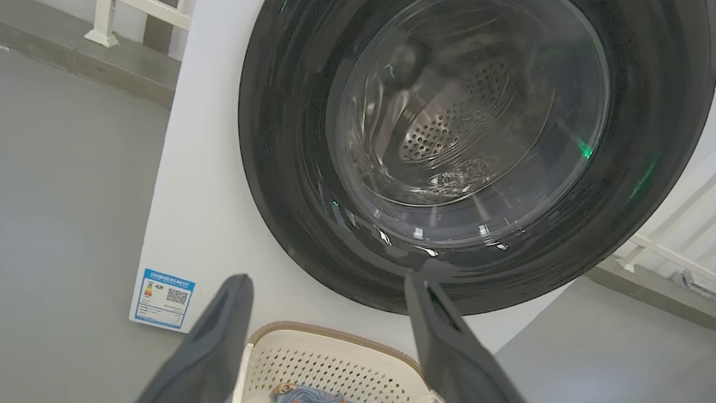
Prompt: Tell me the distance from the viewpoint to the spot at pixel (562, 336).
Response: It's 110 centimetres away.

Prompt: The door at pixel (293, 135) closer than 20 centimetres to the lens?
Response: No

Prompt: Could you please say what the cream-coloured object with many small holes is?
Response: It is a laundry basket.

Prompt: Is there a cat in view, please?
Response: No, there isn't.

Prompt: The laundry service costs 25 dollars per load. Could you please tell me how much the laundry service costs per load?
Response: 25 dollars

Prompt: What's the depth of the spot at pixel (588, 387) in this frame?
Response: That's 96 centimetres.

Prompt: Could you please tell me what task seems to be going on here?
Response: Doing laundry

